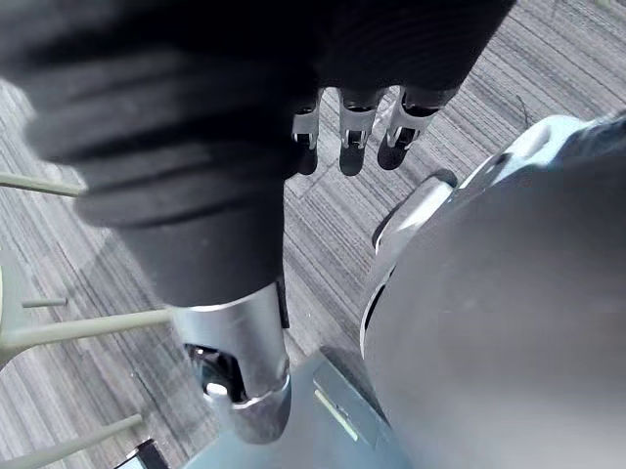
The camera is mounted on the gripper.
Comparing how far point (518, 430) and point (335, 314) are from the camera, the farther is point (335, 314).
In this photo, of point (63, 359) and point (420, 16), the one closer to the camera is point (420, 16).
Point (359, 140) lies at roughly eighteen centimetres from the camera.
Measured point to point, point (63, 359) and point (518, 430) are one hundred eleven centimetres apart.
For point (82, 168) versus point (404, 260), the deeper object is point (404, 260).
A string stretched from point (335, 314) to point (420, 16) would measure fifty-seven centimetres.
